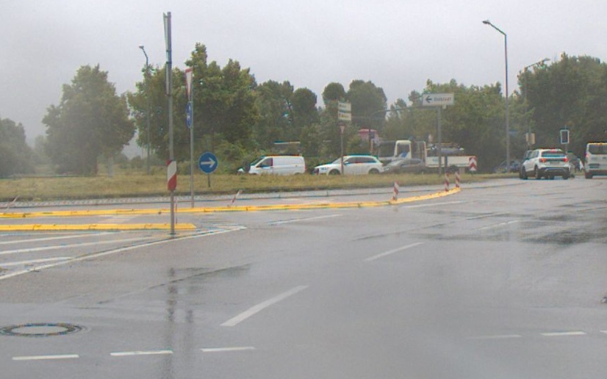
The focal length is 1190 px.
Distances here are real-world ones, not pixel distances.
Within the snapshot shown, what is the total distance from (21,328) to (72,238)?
1036 cm

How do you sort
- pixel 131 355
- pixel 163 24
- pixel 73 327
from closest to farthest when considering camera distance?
pixel 131 355 → pixel 73 327 → pixel 163 24

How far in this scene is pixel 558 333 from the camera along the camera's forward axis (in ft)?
32.7

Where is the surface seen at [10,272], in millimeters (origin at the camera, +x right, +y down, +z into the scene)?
(-3643, 985, 15090)

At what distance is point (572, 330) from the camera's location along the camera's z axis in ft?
33.5

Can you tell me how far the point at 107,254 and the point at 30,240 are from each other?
116 inches

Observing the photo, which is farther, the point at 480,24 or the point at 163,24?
the point at 480,24

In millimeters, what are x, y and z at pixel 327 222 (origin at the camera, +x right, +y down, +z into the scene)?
(481, 623, 23369)

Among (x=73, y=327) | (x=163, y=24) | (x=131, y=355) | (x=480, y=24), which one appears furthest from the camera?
(x=480, y=24)

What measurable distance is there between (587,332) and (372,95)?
35.9 meters

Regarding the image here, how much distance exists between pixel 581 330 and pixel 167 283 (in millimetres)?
11868

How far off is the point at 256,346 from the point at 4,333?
2.22 m

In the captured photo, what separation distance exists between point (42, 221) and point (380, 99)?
22844 mm

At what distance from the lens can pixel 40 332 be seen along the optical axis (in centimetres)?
994

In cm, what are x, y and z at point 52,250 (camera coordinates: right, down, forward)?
(-375, 86, 1809)

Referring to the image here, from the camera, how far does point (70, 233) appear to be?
21406 mm

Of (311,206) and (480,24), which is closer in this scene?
(311,206)

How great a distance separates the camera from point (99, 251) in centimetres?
1773

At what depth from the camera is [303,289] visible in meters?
12.9

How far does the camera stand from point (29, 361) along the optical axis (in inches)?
349

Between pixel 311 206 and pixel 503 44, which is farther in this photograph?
pixel 503 44

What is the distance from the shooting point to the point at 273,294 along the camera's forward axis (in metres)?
12.4

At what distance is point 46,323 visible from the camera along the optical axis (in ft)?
34.3
